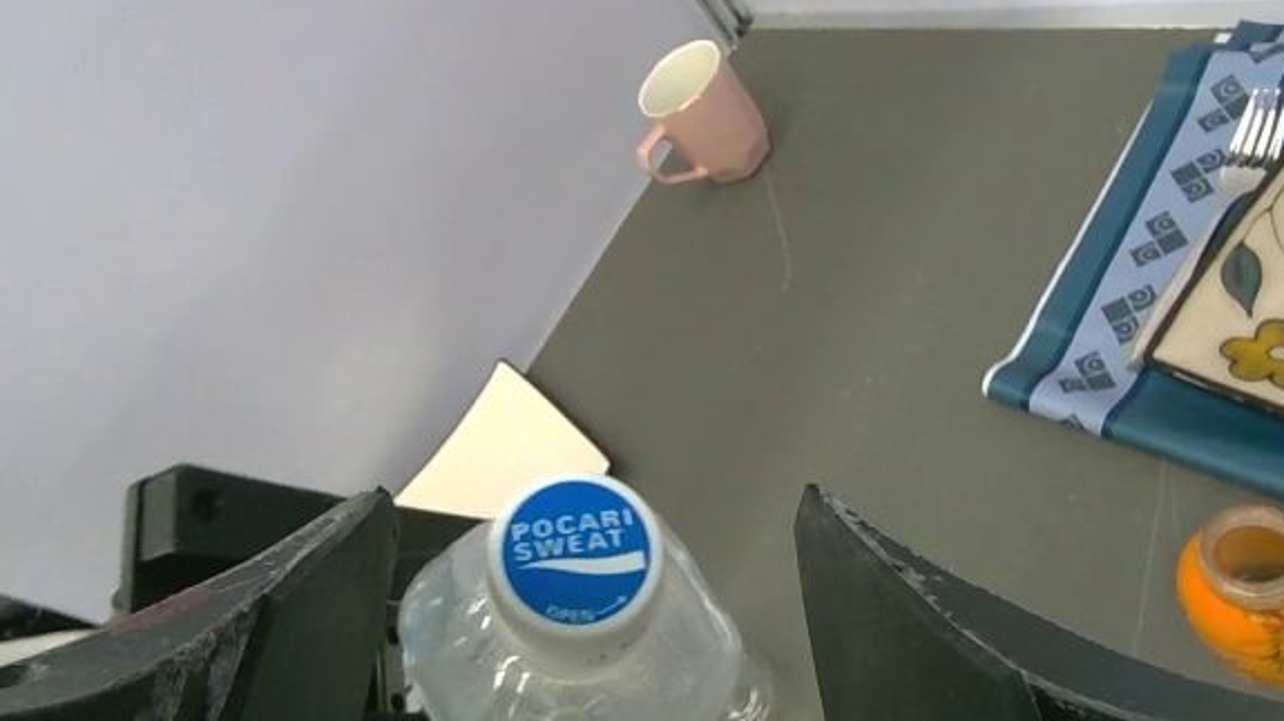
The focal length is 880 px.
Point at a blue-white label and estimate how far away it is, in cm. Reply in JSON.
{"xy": [577, 548], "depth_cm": 14.3}
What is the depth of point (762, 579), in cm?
60.8
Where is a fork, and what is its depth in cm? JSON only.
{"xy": [1256, 148], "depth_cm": 52.9}
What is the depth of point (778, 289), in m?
0.727
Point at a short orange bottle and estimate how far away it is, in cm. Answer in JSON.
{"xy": [1256, 572], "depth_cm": 36.1}
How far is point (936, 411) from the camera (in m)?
0.588
